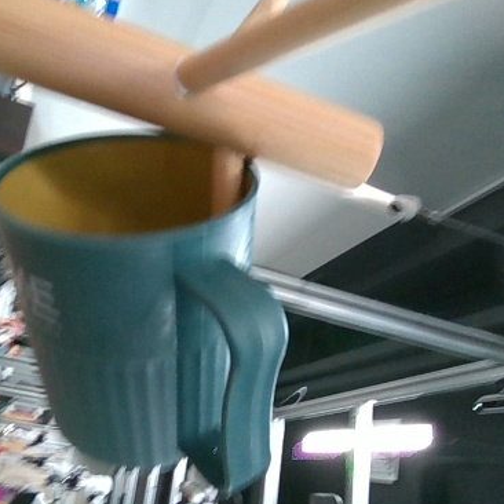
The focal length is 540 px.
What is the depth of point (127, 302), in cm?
15.0
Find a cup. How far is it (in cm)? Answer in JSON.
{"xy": [157, 340], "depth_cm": 15.9}
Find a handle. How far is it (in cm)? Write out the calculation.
Pixel: (230, 457)
Opposite edges: (231, 263), (236, 490)
Span in pixels = sqrt((236 - 231)^2 + (490 - 263)^2) = 227 px
Physical span ≈ 6.9 cm
Distance from the camera = focal length * physical span / span in pixels = 540 * 6.9 / 227 = 16.4 cm
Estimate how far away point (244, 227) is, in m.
0.161
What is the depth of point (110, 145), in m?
0.191
